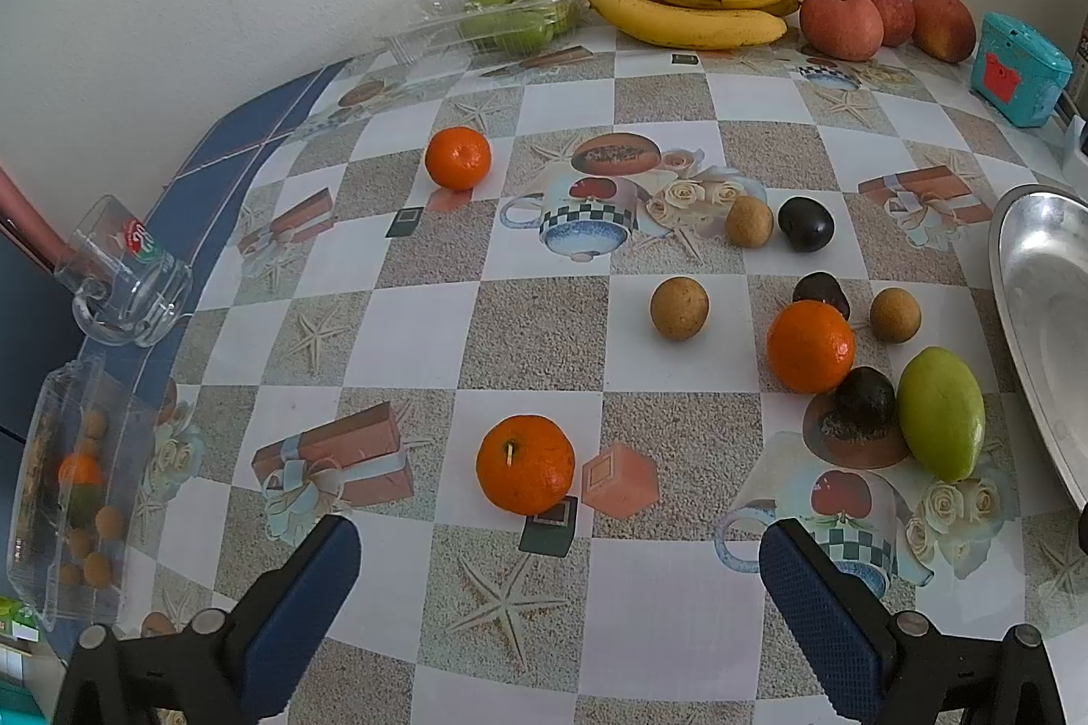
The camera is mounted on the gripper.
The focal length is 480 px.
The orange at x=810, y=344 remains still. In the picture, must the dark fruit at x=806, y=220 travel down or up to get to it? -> Down.
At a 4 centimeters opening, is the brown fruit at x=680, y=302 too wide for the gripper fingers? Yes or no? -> No.
